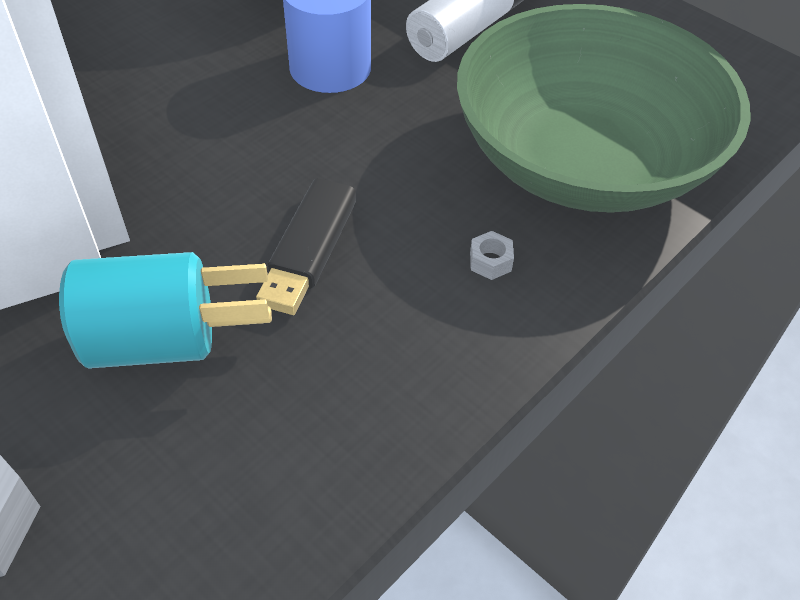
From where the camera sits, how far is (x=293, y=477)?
0.232 m

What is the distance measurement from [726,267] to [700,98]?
13.64 inches

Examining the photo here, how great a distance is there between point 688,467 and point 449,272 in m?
0.592

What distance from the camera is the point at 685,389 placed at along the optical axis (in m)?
0.731

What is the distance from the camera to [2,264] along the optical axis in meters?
0.248

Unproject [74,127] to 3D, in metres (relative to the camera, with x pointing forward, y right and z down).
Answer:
(0.242, -0.090, -0.047)

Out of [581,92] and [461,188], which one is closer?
[461,188]

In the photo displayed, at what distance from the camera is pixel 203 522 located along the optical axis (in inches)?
8.80

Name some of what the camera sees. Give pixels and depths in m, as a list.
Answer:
- bowl (601, 106): 0.321 m
- nut (495, 247): 0.279 m

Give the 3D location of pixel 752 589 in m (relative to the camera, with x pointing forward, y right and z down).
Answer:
(1.163, 0.467, 0.383)

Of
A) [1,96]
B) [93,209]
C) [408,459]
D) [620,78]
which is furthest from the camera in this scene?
[620,78]

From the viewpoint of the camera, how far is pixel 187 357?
0.798 feet

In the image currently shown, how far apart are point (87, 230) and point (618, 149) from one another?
17.8 cm

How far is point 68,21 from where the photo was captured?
35.3 centimetres

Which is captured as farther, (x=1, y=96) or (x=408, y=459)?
(x=408, y=459)

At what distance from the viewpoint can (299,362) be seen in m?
0.254

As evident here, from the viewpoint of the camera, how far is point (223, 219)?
0.288m

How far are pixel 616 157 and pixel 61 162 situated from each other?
180 mm
